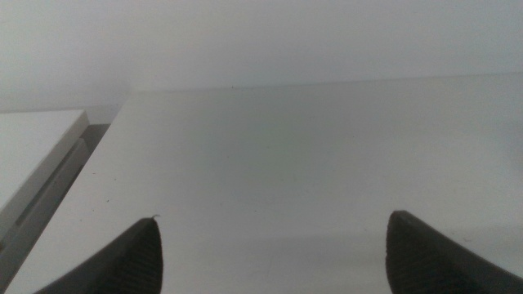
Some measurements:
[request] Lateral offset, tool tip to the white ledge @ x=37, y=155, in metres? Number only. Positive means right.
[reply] -0.284
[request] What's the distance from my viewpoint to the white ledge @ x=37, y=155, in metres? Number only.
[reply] 0.466
